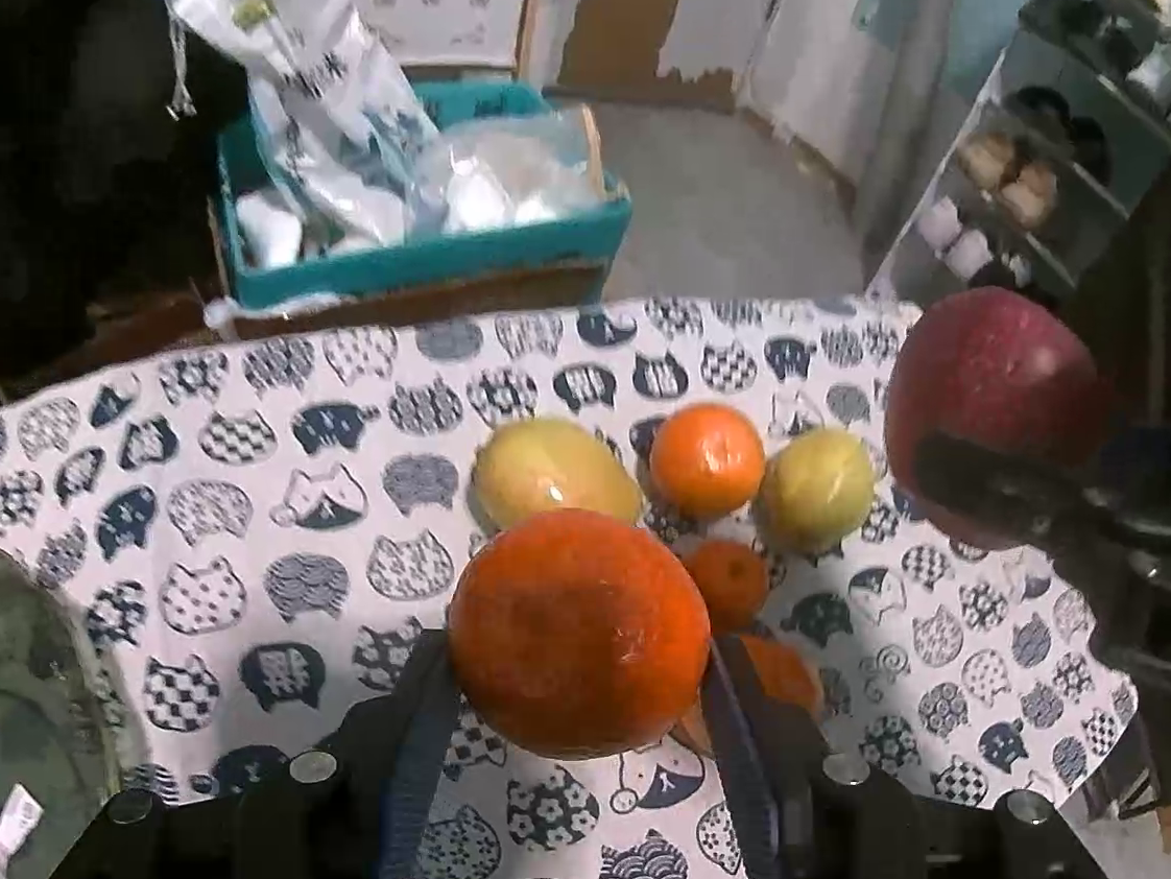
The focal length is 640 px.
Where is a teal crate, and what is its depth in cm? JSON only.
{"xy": [593, 235], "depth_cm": 54.5}
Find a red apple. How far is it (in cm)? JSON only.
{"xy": [987, 366], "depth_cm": 12.8}
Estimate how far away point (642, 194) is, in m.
1.254
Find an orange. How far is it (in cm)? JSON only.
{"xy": [576, 625], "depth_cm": 10.0}
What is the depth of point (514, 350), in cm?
38.1
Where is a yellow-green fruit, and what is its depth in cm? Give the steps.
Location: (535, 466)
Opposite edges: (473, 475), (623, 468)
Apparent size = √((623 - 473)² + (475 - 468)²) = 150 px
True size ≈ 7.1 cm
Distance from the camera = focal length × true size / apparent size = 640 × 7.1 / 150 = 30.3 cm
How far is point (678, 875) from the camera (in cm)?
24.2
